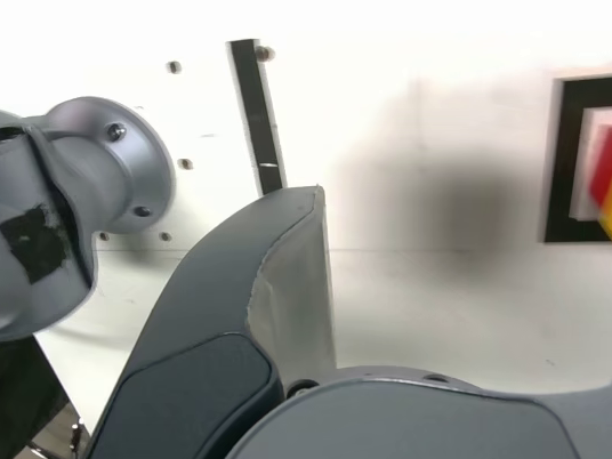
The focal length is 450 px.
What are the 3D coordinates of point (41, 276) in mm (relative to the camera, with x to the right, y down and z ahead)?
(-145, 26, 247)

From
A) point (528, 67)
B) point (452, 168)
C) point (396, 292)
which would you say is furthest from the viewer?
point (396, 292)

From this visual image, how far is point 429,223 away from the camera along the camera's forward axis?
304 millimetres

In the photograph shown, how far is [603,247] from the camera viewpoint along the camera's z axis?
28.4cm

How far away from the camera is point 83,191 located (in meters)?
0.278

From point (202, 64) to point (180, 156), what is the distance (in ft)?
0.226

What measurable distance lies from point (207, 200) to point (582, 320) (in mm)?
288

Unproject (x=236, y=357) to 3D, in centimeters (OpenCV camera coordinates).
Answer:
(-1.1, 2.0, 7.1)

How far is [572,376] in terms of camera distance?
1.108 ft

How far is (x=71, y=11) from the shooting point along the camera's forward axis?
291 millimetres

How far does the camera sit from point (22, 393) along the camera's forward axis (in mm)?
723

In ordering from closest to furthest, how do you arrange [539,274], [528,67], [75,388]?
[528,67] < [539,274] < [75,388]

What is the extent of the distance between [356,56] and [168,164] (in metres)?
0.154

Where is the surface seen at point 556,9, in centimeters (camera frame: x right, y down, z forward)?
(13.2, -11.5, 22.9)

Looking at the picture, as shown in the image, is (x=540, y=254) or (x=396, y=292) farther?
(x=396, y=292)

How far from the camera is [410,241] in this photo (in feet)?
1.030

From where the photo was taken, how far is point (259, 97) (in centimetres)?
28.9

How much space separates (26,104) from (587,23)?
1.210 feet

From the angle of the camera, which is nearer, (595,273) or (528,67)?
(528,67)

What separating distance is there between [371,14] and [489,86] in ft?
0.259

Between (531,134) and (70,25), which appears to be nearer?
(531,134)

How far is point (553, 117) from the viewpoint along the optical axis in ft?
0.832

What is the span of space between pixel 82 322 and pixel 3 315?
219 mm
